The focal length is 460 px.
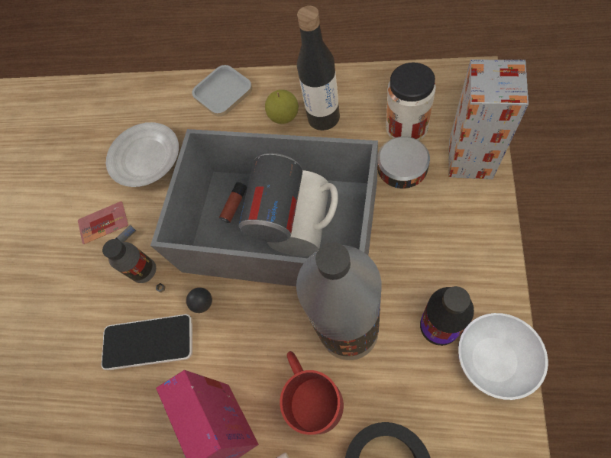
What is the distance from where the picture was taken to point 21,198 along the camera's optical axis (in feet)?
2.834

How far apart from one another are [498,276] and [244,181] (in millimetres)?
443

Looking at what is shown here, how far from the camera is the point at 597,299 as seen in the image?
1498 millimetres

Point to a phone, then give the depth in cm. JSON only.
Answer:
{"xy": [147, 342], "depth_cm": 70.8}

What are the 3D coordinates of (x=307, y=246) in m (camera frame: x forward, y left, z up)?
(0.690, -0.003, -0.026)

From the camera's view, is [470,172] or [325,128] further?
[325,128]

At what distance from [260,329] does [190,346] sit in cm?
10.9

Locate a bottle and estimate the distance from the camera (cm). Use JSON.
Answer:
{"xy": [317, 72], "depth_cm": 70.5}

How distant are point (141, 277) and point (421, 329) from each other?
44.4cm

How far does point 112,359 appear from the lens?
0.705 m

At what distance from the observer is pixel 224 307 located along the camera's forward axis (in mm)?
723

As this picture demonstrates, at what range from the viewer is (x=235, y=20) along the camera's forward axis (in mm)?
2245

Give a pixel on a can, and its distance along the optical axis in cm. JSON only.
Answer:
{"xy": [271, 198], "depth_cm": 61.8}

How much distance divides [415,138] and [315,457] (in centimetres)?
52.1

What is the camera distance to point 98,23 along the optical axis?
7.769 feet

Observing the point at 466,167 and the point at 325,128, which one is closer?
the point at 466,167

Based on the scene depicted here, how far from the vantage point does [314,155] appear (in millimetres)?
721

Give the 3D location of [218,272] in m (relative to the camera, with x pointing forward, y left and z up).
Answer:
(0.718, 0.136, -0.068)

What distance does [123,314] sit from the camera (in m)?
0.741

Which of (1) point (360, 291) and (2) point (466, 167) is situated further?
(2) point (466, 167)
